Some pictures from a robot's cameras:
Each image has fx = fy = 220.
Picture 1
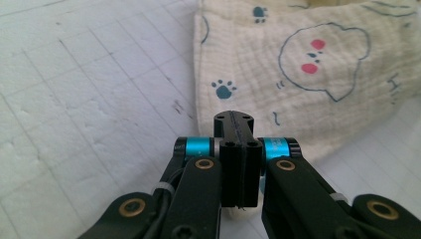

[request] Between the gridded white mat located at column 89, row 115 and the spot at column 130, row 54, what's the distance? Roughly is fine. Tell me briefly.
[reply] 5 centimetres or so.
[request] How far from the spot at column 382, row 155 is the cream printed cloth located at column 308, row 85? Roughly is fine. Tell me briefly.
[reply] That's roughly 8 centimetres.
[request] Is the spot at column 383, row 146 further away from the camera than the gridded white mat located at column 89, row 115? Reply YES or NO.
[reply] YES
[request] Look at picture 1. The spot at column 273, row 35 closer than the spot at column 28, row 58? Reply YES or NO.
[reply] NO
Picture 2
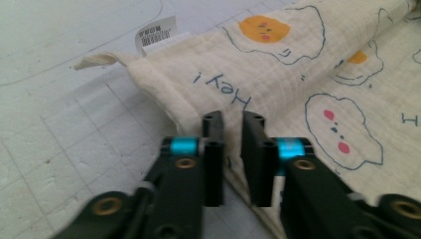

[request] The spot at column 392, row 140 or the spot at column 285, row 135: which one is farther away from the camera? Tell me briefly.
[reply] I'd go with the spot at column 392, row 140.
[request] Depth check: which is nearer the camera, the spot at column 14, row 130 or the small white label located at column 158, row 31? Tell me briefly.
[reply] I'd say the spot at column 14, row 130.
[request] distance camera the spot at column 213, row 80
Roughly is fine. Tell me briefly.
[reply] Its depth is about 12 centimetres.
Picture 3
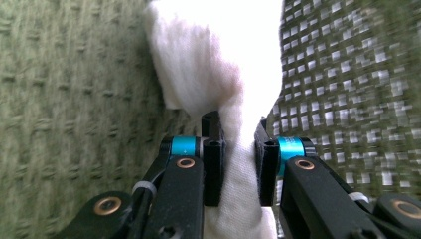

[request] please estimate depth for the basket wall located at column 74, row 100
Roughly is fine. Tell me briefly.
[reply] That's 11 centimetres.
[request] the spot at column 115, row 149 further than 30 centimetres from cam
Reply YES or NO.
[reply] NO
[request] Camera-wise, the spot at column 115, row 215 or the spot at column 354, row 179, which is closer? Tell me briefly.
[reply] Going with the spot at column 115, row 215.
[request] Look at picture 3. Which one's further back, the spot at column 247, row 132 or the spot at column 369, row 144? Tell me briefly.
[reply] The farther one is the spot at column 369, row 144.
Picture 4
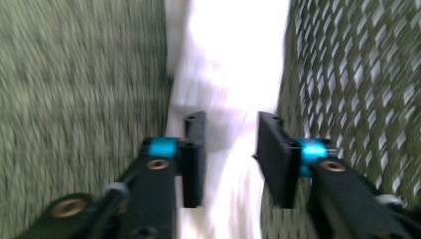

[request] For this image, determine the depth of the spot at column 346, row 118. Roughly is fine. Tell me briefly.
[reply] 15 centimetres, roughly.
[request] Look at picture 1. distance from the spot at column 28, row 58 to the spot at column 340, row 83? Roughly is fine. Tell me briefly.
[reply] Around 20 centimetres.
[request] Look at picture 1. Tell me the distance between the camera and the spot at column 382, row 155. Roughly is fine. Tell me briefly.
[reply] It's 16 centimetres away.
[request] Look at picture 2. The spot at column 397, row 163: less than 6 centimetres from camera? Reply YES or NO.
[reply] NO
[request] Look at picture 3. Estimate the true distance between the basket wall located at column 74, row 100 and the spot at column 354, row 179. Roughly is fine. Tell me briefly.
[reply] About 17 centimetres apart.
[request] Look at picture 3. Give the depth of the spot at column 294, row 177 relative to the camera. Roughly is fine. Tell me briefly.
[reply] I'd say 7 centimetres.
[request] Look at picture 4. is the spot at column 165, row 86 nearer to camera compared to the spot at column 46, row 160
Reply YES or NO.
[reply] NO
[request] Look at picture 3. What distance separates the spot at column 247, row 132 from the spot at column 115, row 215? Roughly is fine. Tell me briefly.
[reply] 6 centimetres
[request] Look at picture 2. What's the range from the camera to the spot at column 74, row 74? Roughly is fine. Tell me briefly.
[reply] Depth: 14 centimetres.
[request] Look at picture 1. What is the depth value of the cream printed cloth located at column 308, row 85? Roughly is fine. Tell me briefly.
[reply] Estimated at 15 centimetres.
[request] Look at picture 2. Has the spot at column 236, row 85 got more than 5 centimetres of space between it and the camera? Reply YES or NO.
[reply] YES
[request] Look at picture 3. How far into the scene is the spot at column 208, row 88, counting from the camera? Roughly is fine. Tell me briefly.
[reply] Approximately 10 centimetres.
